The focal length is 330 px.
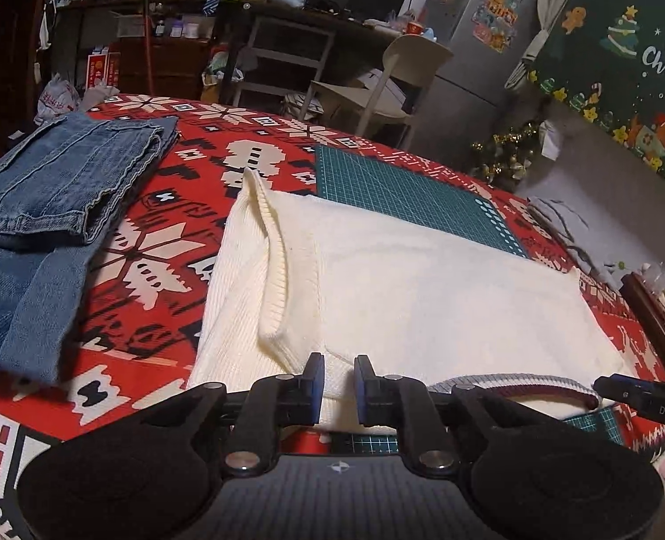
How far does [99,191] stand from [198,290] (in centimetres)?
9.8

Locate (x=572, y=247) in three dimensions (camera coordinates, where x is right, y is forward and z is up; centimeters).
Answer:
(42.1, 46.9, 4.6)

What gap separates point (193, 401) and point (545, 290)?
13.88 inches

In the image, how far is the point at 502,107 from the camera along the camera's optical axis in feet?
4.995

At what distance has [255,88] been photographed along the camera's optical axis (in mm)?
1628

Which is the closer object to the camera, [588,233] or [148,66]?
[588,233]

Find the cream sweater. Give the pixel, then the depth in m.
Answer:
(430, 296), 0.235 m

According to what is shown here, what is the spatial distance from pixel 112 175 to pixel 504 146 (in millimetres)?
1717

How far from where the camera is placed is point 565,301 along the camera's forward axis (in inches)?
12.06

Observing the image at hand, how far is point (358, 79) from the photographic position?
1.530 m

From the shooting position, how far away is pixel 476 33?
122.2cm

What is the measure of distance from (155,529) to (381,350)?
0.163 m

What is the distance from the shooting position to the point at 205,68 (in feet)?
4.421

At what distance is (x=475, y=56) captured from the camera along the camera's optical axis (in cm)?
131.2

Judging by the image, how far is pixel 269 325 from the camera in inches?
6.84

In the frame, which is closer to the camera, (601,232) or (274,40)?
(601,232)

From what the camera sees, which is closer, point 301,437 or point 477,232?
point 301,437

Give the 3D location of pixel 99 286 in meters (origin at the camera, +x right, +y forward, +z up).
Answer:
(-0.143, 0.165, -0.008)
